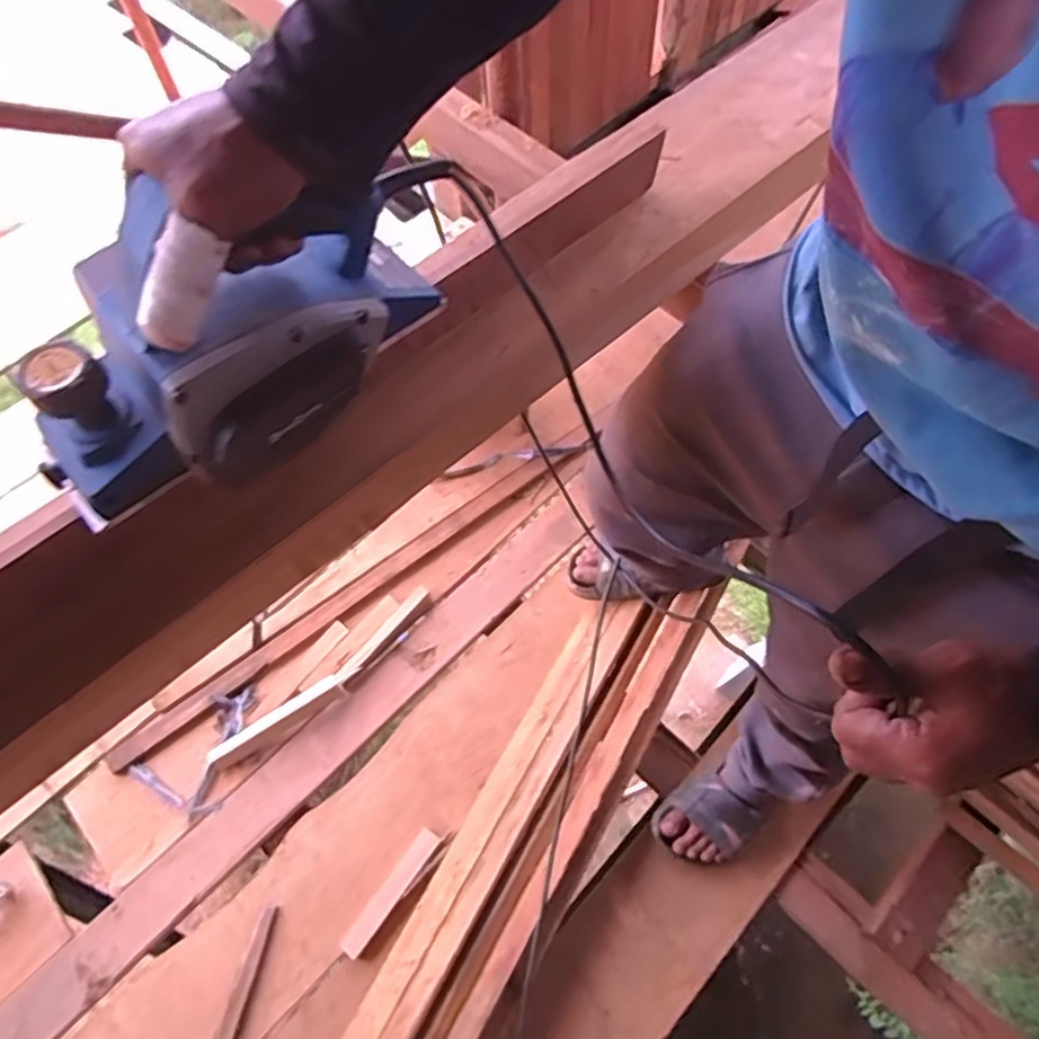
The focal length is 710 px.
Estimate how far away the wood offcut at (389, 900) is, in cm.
104.4
